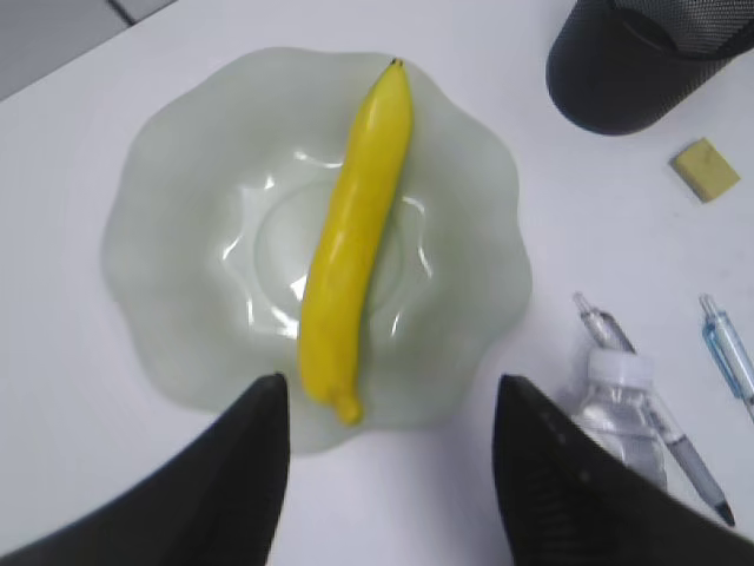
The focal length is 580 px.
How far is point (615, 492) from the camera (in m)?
0.077
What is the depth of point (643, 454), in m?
0.297
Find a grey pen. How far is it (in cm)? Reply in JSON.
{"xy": [603, 327], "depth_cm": 34.2}
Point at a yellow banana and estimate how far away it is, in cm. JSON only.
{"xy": [381, 130], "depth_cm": 30.6}
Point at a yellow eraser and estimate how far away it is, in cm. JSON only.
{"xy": [702, 168], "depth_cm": 33.9}
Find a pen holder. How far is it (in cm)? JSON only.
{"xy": [627, 59], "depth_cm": 27.9}
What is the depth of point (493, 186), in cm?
30.7
